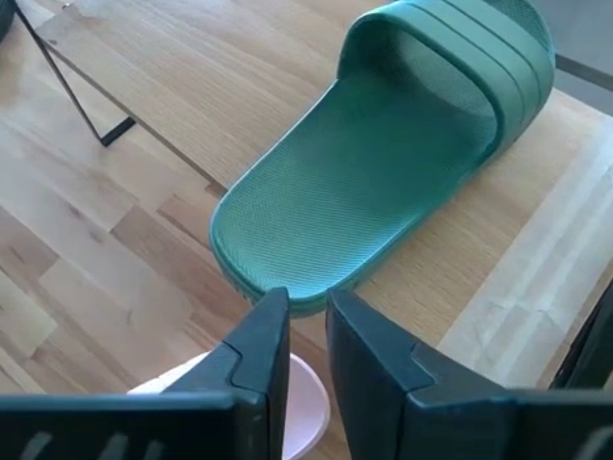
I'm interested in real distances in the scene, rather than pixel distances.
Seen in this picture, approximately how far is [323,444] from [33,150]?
1.347 ft

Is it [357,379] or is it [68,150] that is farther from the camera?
[68,150]

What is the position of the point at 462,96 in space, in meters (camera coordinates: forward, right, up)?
(0.258, 0.091, 0.078)

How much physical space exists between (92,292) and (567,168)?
37.7 centimetres

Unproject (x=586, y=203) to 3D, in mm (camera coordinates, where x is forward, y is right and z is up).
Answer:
(260, 162, 16)

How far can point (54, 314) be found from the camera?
35.9cm

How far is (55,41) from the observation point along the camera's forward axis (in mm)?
300

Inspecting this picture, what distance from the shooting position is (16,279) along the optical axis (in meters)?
0.371

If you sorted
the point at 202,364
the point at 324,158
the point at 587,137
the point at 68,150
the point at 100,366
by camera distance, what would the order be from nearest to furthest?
the point at 202,364, the point at 324,158, the point at 587,137, the point at 100,366, the point at 68,150

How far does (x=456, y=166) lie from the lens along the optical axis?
236mm

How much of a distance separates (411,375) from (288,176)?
0.171m

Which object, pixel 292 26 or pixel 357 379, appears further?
pixel 292 26

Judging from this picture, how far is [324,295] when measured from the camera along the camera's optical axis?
0.200 meters

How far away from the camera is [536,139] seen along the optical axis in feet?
0.901

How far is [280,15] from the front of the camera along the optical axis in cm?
32.0

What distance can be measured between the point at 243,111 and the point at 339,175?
0.091 meters

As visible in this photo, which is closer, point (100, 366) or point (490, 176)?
point (490, 176)

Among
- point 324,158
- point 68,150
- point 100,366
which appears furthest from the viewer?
point 68,150

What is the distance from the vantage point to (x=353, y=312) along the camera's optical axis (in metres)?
0.089

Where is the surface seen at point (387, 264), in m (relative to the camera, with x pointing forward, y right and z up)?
(0.234, 0.043, -0.019)

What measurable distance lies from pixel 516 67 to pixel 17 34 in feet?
1.891

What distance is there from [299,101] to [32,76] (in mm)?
389

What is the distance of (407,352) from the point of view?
2.82 inches
